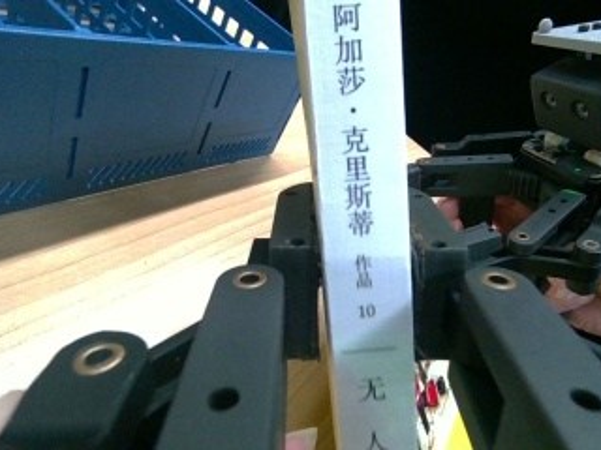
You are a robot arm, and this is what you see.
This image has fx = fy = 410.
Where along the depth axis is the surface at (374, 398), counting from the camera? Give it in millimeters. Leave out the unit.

79

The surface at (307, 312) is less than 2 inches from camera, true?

No

